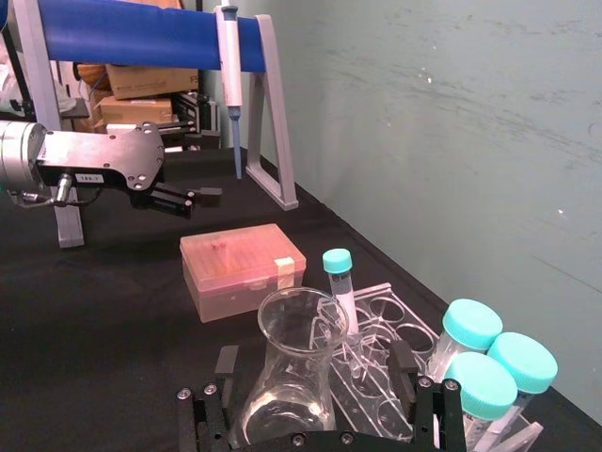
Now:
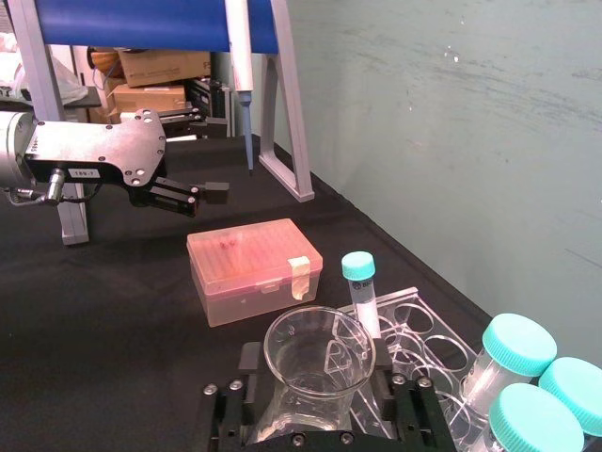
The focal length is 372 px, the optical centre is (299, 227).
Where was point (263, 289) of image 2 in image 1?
[252, 286]
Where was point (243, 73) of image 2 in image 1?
[233, 90]
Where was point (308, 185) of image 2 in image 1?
[293, 195]
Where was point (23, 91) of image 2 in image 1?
[12, 102]
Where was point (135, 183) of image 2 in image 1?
[138, 187]
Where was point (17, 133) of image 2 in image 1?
[30, 141]
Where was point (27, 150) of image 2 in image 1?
[38, 156]
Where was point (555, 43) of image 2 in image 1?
[515, 69]
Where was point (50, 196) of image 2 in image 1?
[59, 198]
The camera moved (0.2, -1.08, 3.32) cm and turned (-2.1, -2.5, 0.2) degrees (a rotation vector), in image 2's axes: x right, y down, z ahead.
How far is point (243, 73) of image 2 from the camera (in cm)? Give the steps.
Same point in image 1: (233, 90)
Lens distortion: small
Without the rotation = (233, 90) rotated by (2.1, 2.5, -0.2) degrees = (248, 76)
Parallax in x = 248 - 243 = 5 px, too small to triangulate
Depth ≈ 44.1 cm
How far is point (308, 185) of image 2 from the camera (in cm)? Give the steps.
Same point in image 1: (293, 195)
Lens distortion: small
Without the rotation = (293, 195) rotated by (2.1, 2.5, -0.2) degrees = (309, 181)
Parallax in y = 181 - 185 = -4 px, too small to triangulate
Depth ≈ 56.6 cm
